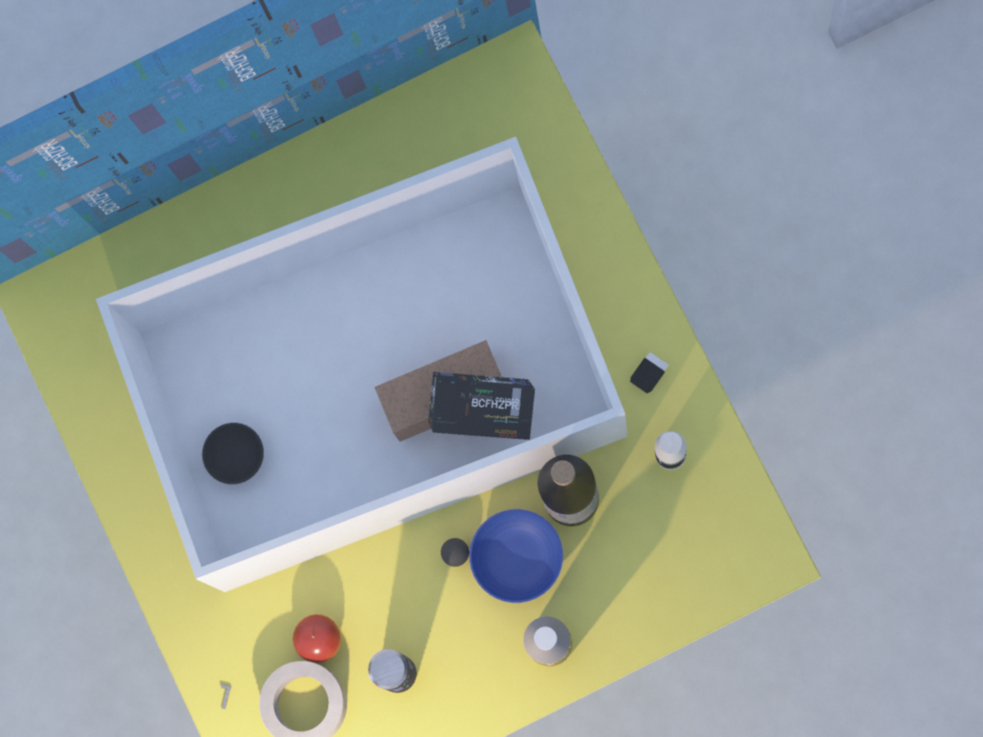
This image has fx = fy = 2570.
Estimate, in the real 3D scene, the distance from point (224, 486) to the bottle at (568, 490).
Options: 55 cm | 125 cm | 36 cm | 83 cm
55 cm
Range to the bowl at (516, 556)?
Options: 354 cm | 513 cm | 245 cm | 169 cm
354 cm
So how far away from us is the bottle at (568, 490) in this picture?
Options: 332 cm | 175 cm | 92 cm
332 cm
